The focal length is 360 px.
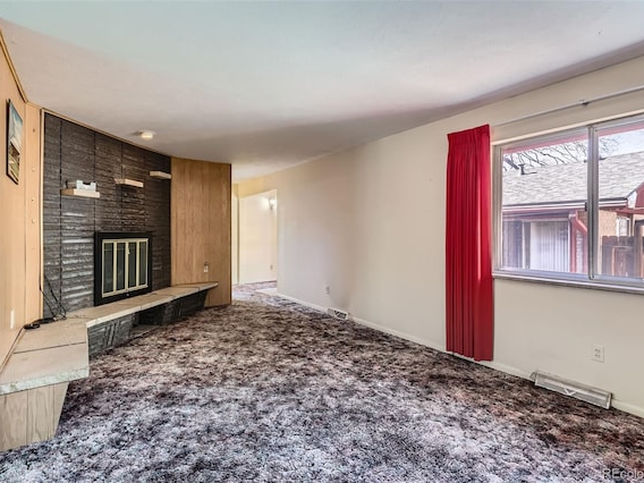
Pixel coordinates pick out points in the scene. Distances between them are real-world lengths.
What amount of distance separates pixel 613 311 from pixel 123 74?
3.75 m

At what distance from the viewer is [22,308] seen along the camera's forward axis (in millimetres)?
2870

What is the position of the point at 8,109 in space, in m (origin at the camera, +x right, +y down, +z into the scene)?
(-2.00, -0.84, 2.27)

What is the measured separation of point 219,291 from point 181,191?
5.52 ft

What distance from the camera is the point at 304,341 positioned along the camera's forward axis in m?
3.97

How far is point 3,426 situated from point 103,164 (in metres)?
2.82

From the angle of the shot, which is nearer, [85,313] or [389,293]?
[85,313]

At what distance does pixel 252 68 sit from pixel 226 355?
2.55 metres

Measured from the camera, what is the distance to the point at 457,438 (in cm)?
210

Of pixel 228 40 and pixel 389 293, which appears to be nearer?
pixel 228 40

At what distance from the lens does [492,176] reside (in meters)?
3.32

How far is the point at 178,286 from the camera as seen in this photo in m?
5.16

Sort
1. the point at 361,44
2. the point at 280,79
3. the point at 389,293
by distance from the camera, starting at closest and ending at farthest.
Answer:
the point at 361,44 < the point at 280,79 < the point at 389,293

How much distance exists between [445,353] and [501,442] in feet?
5.03

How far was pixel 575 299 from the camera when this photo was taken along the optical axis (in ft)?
8.95

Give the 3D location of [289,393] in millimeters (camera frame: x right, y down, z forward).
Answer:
(-239, 1121, 2661)

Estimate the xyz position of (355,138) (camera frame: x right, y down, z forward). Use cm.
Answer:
(40, -124, 440)

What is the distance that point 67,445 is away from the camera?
200 centimetres

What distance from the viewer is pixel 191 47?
2121mm

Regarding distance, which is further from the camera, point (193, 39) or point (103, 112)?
point (103, 112)

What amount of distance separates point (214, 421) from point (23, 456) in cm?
99

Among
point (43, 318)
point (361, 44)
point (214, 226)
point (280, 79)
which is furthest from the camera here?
point (214, 226)

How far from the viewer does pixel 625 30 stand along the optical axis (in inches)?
81.1
